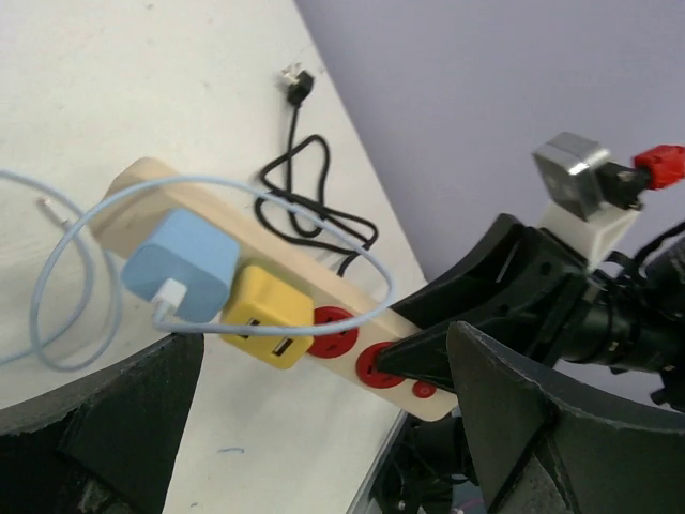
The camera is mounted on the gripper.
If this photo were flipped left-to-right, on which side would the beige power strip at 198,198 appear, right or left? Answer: Right.
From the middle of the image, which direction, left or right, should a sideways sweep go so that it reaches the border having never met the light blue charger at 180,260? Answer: Right.
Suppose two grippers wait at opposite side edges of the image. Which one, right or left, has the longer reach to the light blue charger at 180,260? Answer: Right.
